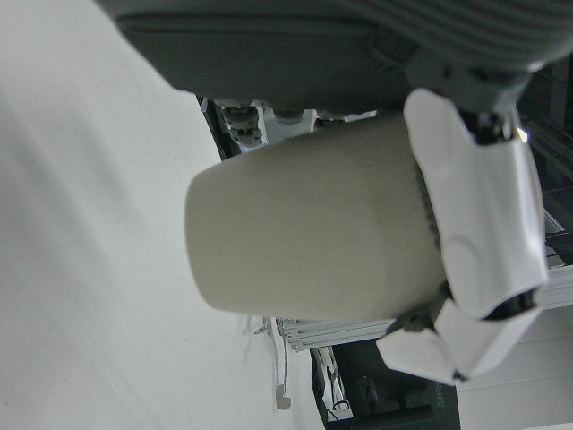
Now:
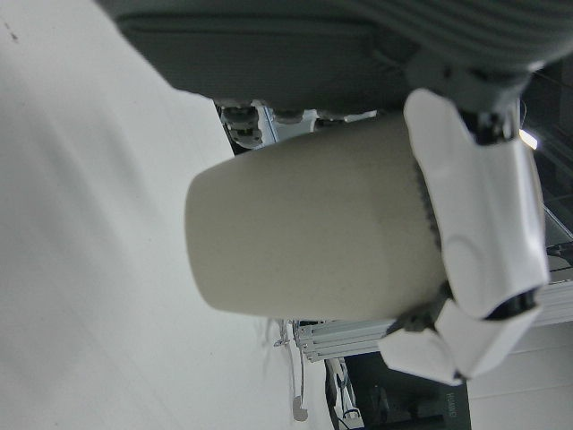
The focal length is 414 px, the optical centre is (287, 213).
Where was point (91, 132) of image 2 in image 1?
[52, 110]
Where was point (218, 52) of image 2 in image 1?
on the gripper
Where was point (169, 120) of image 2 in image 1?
[142, 103]
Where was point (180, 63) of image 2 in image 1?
on the gripper
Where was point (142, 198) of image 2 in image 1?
[110, 180]
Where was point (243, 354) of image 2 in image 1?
[221, 340]
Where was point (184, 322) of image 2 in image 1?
[156, 305]
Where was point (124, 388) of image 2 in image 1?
[85, 368]
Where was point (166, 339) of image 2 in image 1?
[134, 322]
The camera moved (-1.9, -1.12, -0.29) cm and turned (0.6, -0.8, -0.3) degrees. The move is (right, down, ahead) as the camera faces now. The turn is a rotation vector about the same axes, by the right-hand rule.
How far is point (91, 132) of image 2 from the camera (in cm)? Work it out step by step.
Same point in image 1: (52, 110)
Lens distortion: small
With the camera's turn undone = (52, 110) rotated by (-0.6, 0.8, 0.3) degrees = (61, 114)
Shift in x = 61 - 91 = -30 px
Pixels from centre = 61 - 287 = -226 px
Depth = (focal length * move right - pixels from centre * move ahead) / shift = (414 * (-1.9) - (-226) * (-0.29)) / (-30) = (-786.6 - 65.54) / (-30) = -852.14 / (-30) = 28.4 cm
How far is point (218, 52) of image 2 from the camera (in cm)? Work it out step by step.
Same point in image 1: it moves with the camera, so can't triangulate
Depth: about 8.2 cm
